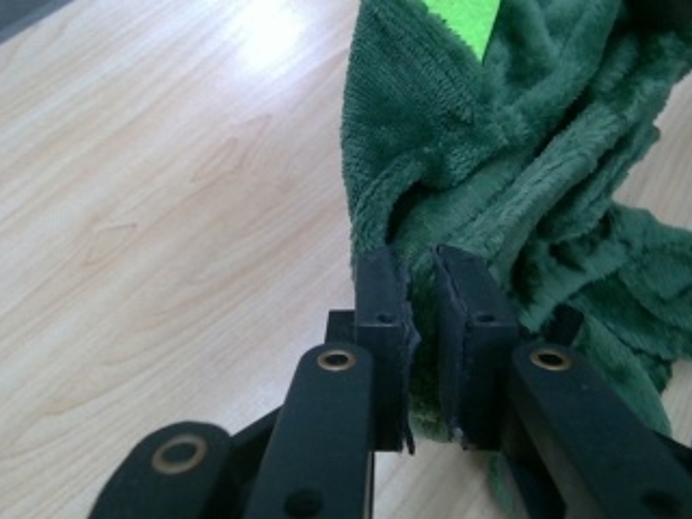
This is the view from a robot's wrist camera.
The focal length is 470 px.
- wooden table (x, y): (126,217)
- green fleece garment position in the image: (526,152)
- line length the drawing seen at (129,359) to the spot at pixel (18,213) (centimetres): not in frame
